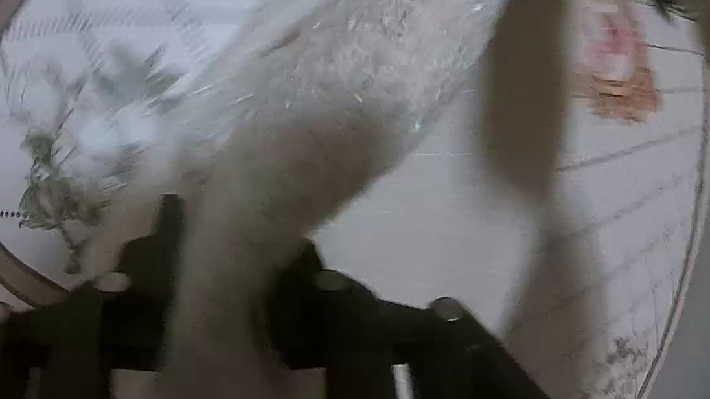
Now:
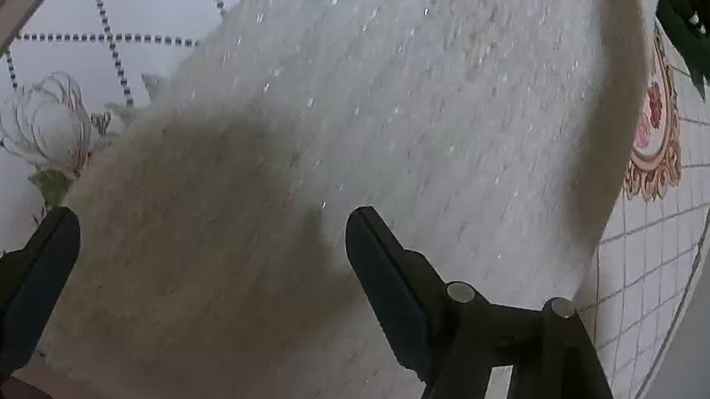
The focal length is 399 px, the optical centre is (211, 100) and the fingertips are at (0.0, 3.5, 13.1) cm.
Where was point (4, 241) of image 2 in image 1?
[1, 203]
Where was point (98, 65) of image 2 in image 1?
[71, 48]
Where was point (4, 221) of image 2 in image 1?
[1, 186]
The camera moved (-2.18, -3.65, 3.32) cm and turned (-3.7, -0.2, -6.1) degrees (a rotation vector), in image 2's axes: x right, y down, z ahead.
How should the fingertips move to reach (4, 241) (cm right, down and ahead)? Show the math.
In image 1: (1, 203)
Lens distortion: too large to triangulate
Estimated depth ≈ 17.0 cm
Right of the camera ≈ -10.3 cm
Down from the camera ≈ 7.0 cm
Offset = (right, down, depth) - fingertips = (-10.3, 7.0, 17.0) - (0.0, 3.5, 13.1) = (-10.3, 3.5, 3.9) cm
Between the fingers? no
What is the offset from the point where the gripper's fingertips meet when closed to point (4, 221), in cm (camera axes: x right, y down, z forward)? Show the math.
In image 1: (1, 186)
Lens distortion: too large to triangulate
Estimated depth ≈ 17.1 cm
Right of the camera ≈ -10.2 cm
Down from the camera ≈ 6.0 cm
Offset = (right, down, depth) - fingertips = (-10.2, 6.0, 17.1) - (0.0, 3.5, 13.1) = (-10.2, 2.5, 4.0) cm
Between the fingers? no
